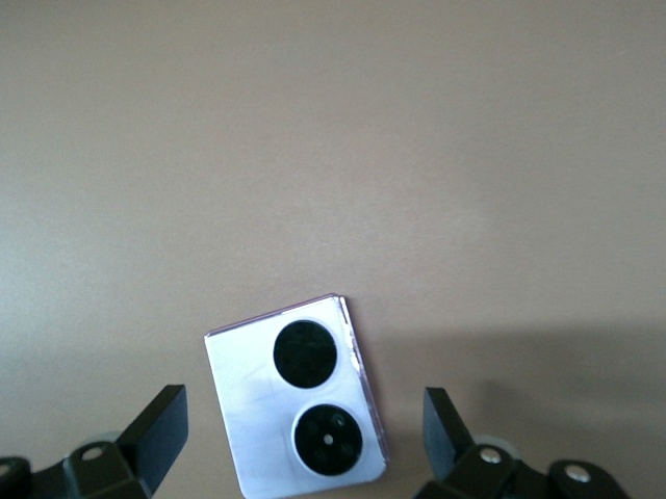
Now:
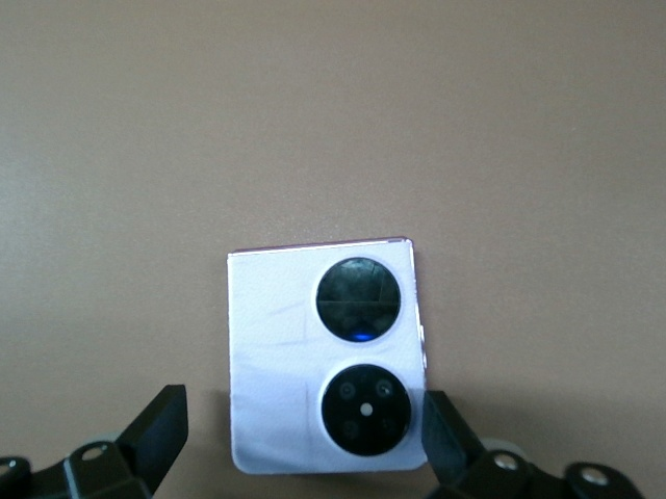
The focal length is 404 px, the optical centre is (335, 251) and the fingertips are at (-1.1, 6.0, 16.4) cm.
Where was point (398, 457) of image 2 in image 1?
[360, 472]
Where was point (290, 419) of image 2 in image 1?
[275, 456]
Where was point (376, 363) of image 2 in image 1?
[328, 402]
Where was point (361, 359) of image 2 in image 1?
[317, 400]
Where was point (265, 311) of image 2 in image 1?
[240, 376]
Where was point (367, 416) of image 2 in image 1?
[330, 444]
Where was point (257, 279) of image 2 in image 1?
[229, 352]
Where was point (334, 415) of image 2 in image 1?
[305, 448]
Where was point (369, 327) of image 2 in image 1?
[318, 375]
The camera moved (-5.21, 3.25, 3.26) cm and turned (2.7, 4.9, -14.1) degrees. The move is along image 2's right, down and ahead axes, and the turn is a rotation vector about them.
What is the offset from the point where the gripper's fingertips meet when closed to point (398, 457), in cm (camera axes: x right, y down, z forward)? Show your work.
Same point in image 1: (360, 472)
Lens distortion: small
Without the rotation = (360, 472) rotated by (-2.7, -4.9, 14.1) degrees = (267, 493)
Parallax in x = 267 - 398 = -131 px
Pixels from centre = 267 - 335 = -68 px
Depth = (focal length * move right - pixels from centre * move ahead) / parallax = (404 * (-5.21) - (-68) * 3.26) / (-131) = (-2104.84 - (-221.68)) / (-131) = -1883.16 / (-131) = 14.4 cm
Right of the camera: about 2.2 cm
Down from the camera: about 7.5 cm
Offset = (right, down, depth) - fingertips = (2.2, 7.5, 14.4) - (-1.1, 6.0, 16.4) = (3.3, 1.5, -2.0) cm
Is that point where the fingertips would close? maybe
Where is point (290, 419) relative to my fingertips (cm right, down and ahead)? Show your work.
Same point in image 1: (275, 456)
Lens distortion: small
Without the rotation = (275, 456) rotated by (-2.7, -4.9, 14.1) degrees = (184, 459)
Parallax in x = 184 - 290 = -106 px
Pixels from centre = 184 - 335 = -151 px
Depth = (focal length * move right - pixels from centre * move ahead) / parallax = (404 * (-5.21) - (-151) * 3.26) / (-106) = (-2104.84 - (-492.26)) / (-106) = -1612.58 / (-106) = 15.2 cm
Right of the camera = (x - centre x) * depth / focal length = (290 - 335) * 15.2 / 404 = -1.7 cm
Down from the camera = (y - centre y) * depth / focal length = (419 - 251) * 15.2 / 404 = 6.3 cm
Offset = (right, down, depth) - fingertips = (-1.7, 6.3, 15.2) - (-1.1, 6.0, 16.4) = (-0.6, 0.3, -1.2) cm
Is that point where the fingertips would close? yes
